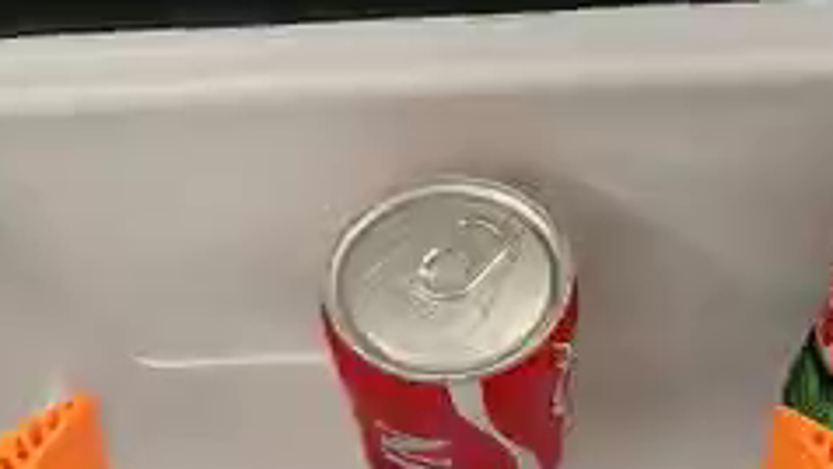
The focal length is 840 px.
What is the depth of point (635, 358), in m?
0.26
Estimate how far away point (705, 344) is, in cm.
25.2
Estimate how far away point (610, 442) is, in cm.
24.7
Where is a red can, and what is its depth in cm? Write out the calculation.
Pixel: (453, 295)
Edge pixels: (334, 353), (572, 353)
Size in pixels = 572 - 334 = 238 px
True size ≈ 5.0 cm
Distance = focal length × true size / size in pixels = 840 × 5.0 / 238 = 17.6 cm
